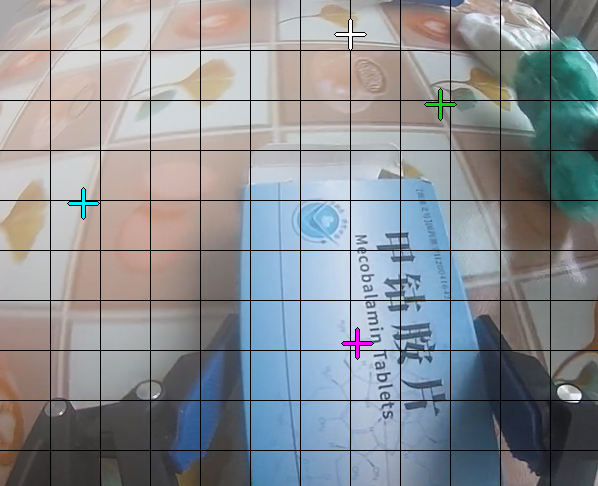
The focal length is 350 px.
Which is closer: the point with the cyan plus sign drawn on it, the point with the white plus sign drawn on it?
the point with the cyan plus sign drawn on it
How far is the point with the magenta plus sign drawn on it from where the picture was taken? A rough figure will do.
94 mm
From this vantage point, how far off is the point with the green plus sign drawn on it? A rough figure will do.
198 mm
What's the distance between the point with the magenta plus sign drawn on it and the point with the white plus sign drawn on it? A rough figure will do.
240 mm
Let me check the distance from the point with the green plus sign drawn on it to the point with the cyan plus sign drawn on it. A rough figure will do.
216 mm
